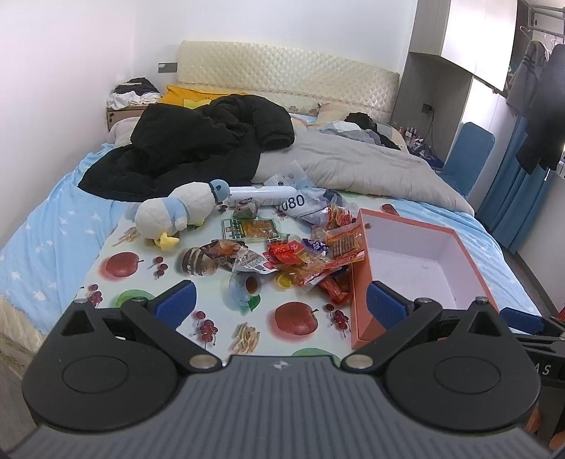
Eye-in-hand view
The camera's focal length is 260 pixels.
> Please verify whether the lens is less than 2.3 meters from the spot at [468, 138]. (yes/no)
yes
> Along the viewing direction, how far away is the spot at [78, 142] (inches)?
51
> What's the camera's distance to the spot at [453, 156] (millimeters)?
1753
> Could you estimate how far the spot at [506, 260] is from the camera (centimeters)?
173
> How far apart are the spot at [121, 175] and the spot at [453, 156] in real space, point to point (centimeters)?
219
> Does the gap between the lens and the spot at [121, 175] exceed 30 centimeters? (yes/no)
yes
